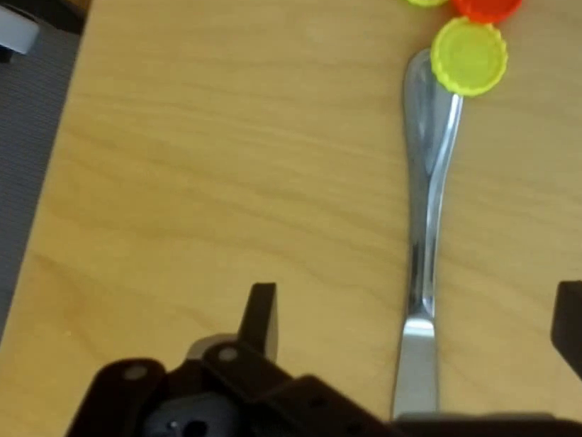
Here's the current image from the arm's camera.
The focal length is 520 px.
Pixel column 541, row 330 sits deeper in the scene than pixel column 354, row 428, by 15 cm.
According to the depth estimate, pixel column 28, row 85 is 54 cm from the camera.
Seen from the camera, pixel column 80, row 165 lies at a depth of 25 cm.
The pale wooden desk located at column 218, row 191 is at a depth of 24 cm.
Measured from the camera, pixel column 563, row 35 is 22 cm away.
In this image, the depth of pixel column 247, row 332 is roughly 13 cm.
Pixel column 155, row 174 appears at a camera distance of 25 cm.
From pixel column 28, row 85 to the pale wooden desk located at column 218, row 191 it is 39 cm.
